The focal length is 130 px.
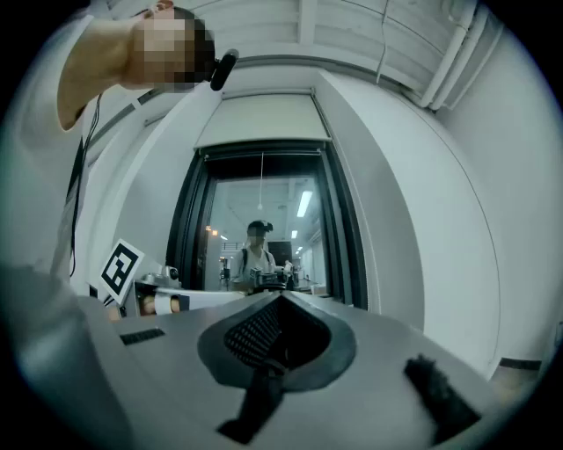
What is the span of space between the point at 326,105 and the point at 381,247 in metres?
0.856

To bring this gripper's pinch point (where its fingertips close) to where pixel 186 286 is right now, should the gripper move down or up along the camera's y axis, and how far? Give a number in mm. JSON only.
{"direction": "down", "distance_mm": 209}

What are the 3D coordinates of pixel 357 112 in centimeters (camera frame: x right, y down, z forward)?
(28.9, -43.9, 38.0)

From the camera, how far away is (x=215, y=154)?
2.037 feet

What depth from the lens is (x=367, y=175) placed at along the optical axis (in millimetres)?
399

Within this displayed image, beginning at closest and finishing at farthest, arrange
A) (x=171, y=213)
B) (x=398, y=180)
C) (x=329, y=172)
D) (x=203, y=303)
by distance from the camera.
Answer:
(x=203, y=303)
(x=398, y=180)
(x=171, y=213)
(x=329, y=172)

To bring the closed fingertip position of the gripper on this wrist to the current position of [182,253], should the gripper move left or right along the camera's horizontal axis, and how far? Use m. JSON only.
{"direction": "left", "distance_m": 0.405}

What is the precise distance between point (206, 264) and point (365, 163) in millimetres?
843

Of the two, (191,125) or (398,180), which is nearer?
(398,180)

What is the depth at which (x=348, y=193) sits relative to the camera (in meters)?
0.511

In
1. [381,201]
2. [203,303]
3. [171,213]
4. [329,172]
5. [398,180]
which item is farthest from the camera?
[329,172]

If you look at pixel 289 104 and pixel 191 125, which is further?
pixel 289 104

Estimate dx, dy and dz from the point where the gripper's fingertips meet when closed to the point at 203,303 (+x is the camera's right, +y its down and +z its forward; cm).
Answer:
(-7.5, 2.9, 0.8)

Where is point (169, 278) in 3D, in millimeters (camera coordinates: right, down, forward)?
(-158, 74, 144)

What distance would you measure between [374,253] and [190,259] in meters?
0.719

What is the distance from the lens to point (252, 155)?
0.630 m

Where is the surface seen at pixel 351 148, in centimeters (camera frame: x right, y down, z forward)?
(28.9, -32.2, 47.8)

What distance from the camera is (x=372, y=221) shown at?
1.288 feet

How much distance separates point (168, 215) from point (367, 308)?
31.98 inches

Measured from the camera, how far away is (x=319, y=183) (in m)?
0.673

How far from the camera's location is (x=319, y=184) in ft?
2.208

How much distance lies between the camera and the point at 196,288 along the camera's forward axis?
51.9cm

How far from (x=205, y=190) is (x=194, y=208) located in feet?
0.537

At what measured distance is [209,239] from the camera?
66.8 cm

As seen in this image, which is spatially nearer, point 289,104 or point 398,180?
point 398,180

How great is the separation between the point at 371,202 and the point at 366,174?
0.103m

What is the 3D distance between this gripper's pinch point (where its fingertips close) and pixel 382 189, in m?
0.409
